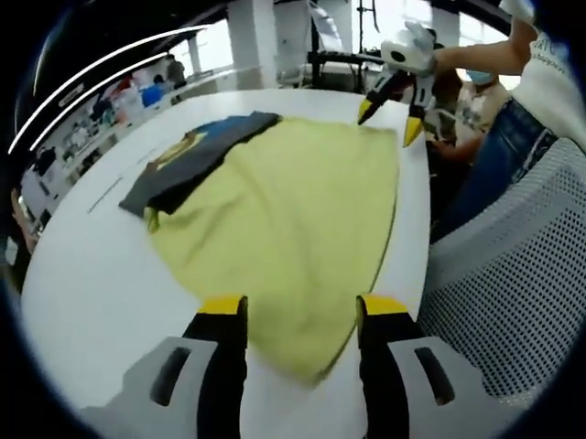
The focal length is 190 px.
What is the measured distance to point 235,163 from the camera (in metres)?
0.254

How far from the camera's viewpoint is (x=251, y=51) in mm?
2953

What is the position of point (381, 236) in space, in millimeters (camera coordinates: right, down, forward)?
(72, 19, 163)

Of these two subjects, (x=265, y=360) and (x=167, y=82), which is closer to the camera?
(x=265, y=360)

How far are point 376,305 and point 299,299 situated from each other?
0.192 ft

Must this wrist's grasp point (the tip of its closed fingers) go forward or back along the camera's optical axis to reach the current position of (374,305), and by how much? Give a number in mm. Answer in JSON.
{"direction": "back", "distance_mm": 33}

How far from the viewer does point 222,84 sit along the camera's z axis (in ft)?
7.554

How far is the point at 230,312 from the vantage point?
83mm

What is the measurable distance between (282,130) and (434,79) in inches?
10.96

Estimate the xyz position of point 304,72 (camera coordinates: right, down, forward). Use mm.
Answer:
(38, -1718, 1888)

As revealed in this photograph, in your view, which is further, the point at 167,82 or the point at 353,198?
the point at 167,82

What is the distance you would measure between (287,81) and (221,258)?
11.282ft

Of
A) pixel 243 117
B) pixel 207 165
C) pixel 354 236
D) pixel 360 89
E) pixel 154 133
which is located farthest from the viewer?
pixel 360 89

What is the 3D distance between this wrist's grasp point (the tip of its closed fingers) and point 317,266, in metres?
0.030

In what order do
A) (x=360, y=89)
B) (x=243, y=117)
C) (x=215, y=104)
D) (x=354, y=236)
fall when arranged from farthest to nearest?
(x=360, y=89) → (x=215, y=104) → (x=243, y=117) → (x=354, y=236)

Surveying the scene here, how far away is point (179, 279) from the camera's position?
0.143m

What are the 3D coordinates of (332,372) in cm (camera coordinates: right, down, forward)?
(2.0, 10.2, 9.4)

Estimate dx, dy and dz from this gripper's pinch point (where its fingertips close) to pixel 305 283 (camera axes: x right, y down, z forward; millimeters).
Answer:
(6, 0, 15)

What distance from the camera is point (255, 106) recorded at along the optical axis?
0.467 metres

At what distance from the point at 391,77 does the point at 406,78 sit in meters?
0.026

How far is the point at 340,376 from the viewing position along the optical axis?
0.299ft

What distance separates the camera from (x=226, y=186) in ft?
0.726

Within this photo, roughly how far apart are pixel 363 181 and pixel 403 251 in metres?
0.095

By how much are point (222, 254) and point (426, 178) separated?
0.259m

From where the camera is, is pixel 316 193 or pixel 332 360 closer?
pixel 332 360

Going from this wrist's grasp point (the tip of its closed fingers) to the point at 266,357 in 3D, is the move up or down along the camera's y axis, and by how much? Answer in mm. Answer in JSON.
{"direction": "down", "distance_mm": 44}

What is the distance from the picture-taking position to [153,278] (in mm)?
142
